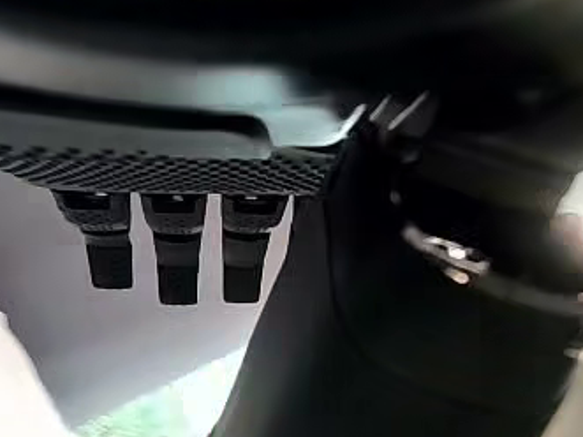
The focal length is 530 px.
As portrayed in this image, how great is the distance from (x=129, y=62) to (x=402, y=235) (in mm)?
31

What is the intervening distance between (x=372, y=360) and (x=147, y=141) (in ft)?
0.116

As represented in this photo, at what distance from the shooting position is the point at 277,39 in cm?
5.1

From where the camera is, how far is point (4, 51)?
0.161 feet

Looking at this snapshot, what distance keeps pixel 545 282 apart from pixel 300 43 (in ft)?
0.109

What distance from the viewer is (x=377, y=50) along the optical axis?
0.052m

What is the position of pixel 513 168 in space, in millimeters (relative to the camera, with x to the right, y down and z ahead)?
(23, -5, 61)

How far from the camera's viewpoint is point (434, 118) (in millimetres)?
58

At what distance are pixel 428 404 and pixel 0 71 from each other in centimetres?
5.5

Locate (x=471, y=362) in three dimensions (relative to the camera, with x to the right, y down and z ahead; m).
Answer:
(0.018, 0.015, 0.056)

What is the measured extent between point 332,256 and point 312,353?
0.011 metres

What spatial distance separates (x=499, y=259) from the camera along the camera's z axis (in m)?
0.056

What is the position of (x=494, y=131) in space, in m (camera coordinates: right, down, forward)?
(0.020, -0.008, 0.059)

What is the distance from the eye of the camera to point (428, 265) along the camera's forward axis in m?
0.056

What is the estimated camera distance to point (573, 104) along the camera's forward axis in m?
0.061

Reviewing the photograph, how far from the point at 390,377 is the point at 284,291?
18mm

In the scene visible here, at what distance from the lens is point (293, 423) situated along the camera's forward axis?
0.062 metres

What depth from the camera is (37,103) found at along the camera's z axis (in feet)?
0.177
